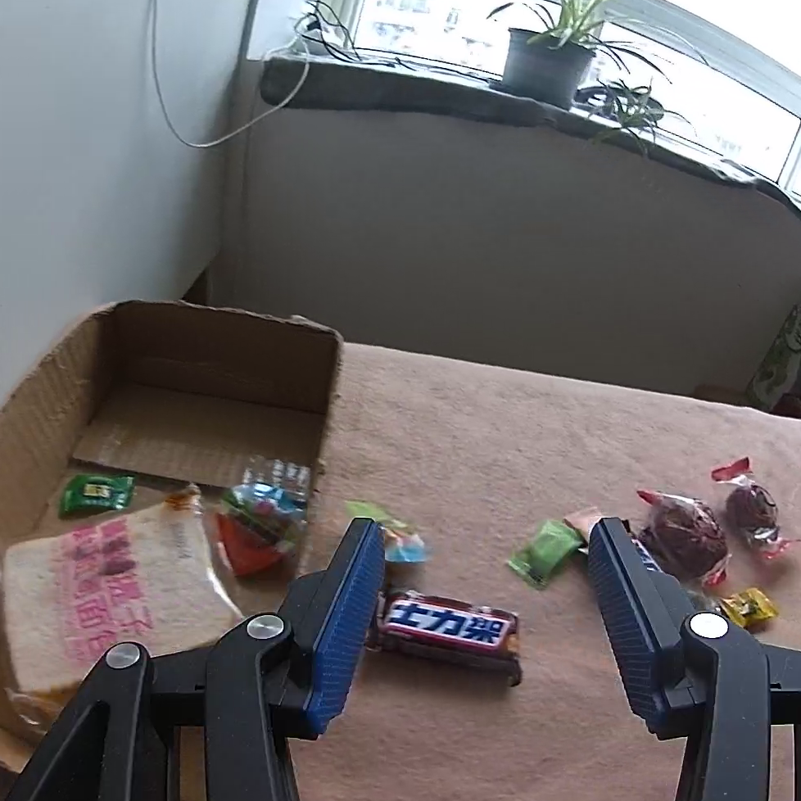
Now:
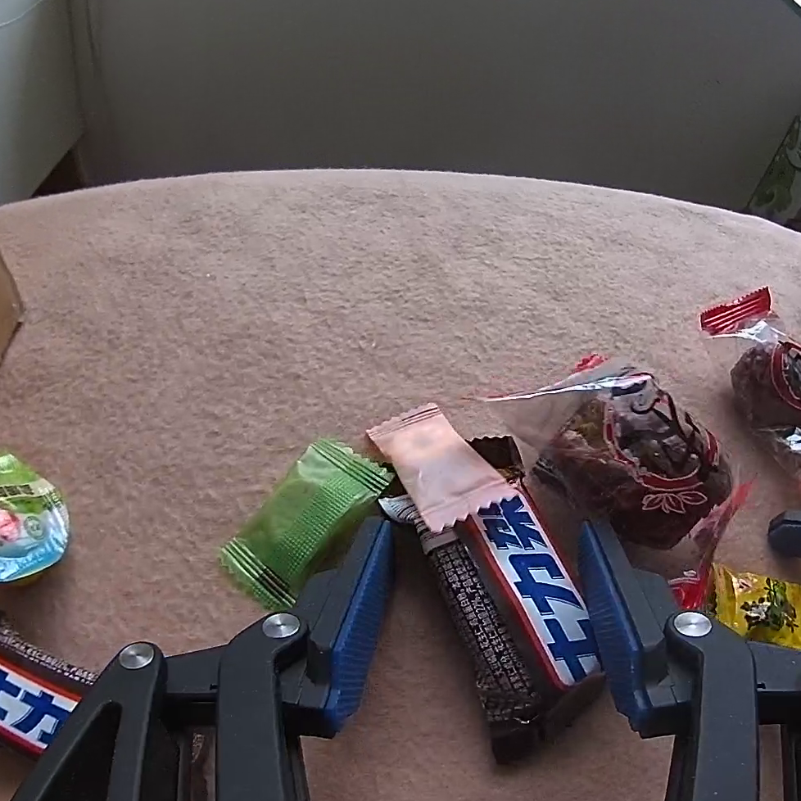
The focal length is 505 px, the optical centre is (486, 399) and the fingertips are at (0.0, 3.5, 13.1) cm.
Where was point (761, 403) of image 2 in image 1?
[740, 515]
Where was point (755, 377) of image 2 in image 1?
[737, 503]
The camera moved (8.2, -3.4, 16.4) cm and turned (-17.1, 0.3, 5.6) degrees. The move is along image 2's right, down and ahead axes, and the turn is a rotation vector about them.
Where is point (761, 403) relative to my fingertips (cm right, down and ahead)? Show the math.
Same point in image 1: (740, 515)
Lens distortion: too large to triangulate
Estimated depth ≈ 16.4 cm
Right of the camera ≈ 10.0 cm
Down from the camera ≈ 0.1 cm
From the fingertips = (right, down, depth) - fingertips = (10.0, 0.1, 16.4) - (0.0, 3.5, 13.1) = (10.0, -3.4, 3.3) cm
Between the fingers? no
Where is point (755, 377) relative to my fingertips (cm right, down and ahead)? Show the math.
Same point in image 1: (737, 503)
Lens distortion: too large to triangulate
Estimated depth ≈ 16.3 cm
Right of the camera ≈ 9.7 cm
Down from the camera ≈ -0.8 cm
From the fingertips = (right, down, depth) - fingertips = (9.7, -0.8, 16.3) - (0.0, 3.5, 13.1) = (9.7, -4.3, 3.2) cm
Between the fingers? no
